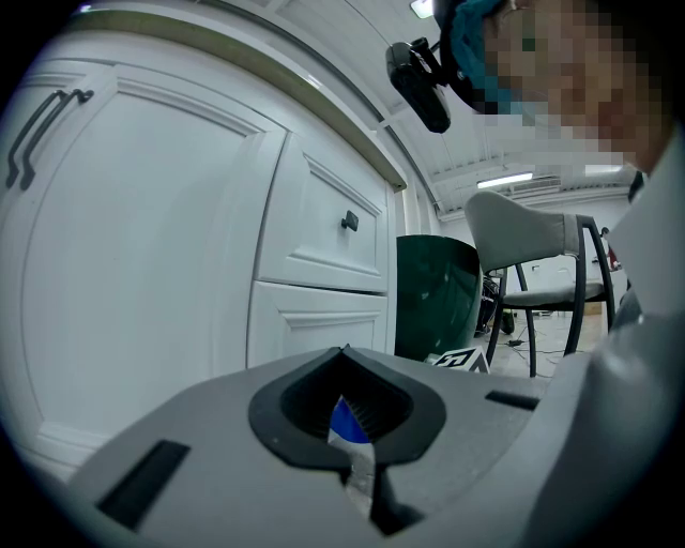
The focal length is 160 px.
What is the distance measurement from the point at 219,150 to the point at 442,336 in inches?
37.60

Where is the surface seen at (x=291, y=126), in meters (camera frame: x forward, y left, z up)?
(0.198, 0.079, 0.230)

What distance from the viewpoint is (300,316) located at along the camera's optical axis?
0.20 metres

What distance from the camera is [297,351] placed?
0.19 metres

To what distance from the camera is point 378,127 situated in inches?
73.56

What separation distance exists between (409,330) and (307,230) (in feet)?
2.38

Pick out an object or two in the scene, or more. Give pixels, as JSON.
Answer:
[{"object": "chair", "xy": [535, 231]}]

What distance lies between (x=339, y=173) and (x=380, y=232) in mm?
164

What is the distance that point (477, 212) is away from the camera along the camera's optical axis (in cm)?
48.4

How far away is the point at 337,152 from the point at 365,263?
23.3 centimetres

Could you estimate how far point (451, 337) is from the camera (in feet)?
2.21

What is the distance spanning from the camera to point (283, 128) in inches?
7.33

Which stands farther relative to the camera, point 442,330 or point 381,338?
point 442,330

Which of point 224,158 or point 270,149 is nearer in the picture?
point 224,158

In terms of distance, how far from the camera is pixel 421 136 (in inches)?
79.24

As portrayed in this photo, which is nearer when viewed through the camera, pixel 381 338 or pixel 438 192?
pixel 381 338

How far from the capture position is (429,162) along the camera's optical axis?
2.55 meters

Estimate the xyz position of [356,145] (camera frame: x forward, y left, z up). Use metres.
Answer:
(0.314, -0.035, 0.292)
